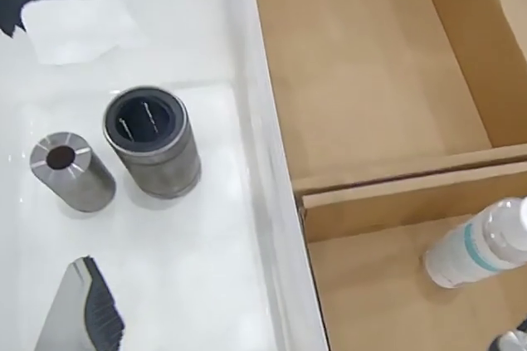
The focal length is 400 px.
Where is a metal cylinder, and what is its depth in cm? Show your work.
Position in the image: (145, 121)
Edges: (121, 160), (190, 125)
Apparent span = √((190 − 121)² + (160 − 125)²) = 77 px
Real span ≈ 4.7 cm
Depth = focal length × real span / apparent span = 400 × 4.7 / 77 = 24.4 cm
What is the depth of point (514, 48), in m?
0.312
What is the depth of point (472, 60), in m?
0.359
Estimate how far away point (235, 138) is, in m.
0.330
